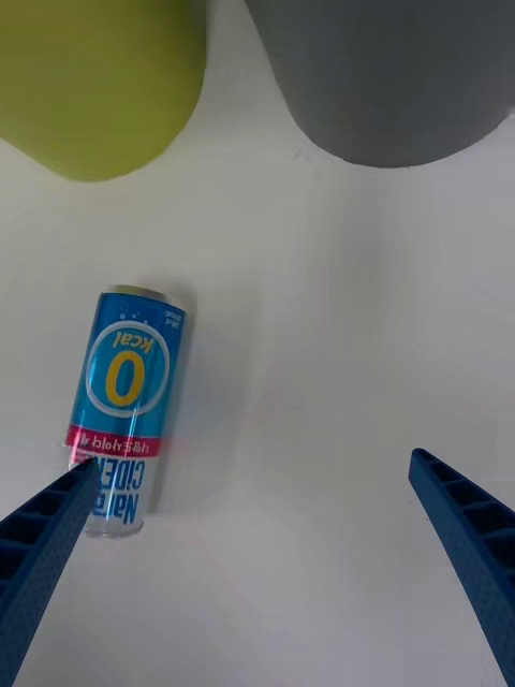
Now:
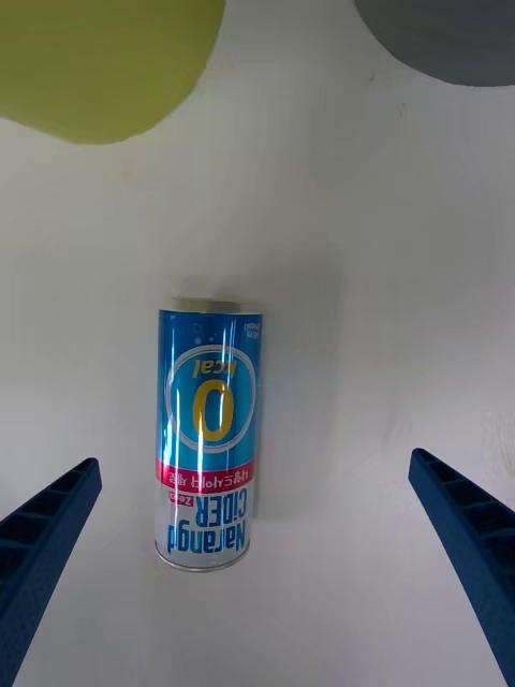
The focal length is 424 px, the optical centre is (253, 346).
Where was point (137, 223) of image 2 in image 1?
[103, 243]
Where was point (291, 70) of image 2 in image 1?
[239, 144]
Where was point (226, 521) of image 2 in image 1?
[119, 487]
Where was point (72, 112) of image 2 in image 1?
[65, 144]
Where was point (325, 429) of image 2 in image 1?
[229, 427]
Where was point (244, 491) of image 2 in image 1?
[141, 463]
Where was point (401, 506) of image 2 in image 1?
[290, 505]
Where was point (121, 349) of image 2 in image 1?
[67, 344]
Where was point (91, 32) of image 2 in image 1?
[85, 85]
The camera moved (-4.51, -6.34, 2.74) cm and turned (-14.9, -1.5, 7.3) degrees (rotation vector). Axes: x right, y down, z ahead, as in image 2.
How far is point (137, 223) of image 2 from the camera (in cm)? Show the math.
In image 1: (103, 243)
Lens distortion: small
Corrected for the turn = (103, 243) rotated by (14.9, 1.5, -7.3) degrees = (81, 140)
Shift in y = 140 - 223 = -83 px
Pixels from centre = 140 - 346 = -206 px
Depth = (focal length × move down - pixels from centre × move ahead) / shift = (424 × (-6.34) - (-206) × 2.74) / (-83) = (-2688.16 - (-564.44)) / (-83) = -2123.72 / (-83) = 25.6 cm
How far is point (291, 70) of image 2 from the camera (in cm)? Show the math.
In image 1: (239, 144)
Lens distortion: too large to triangulate
Estimated depth ≈ 21.8 cm
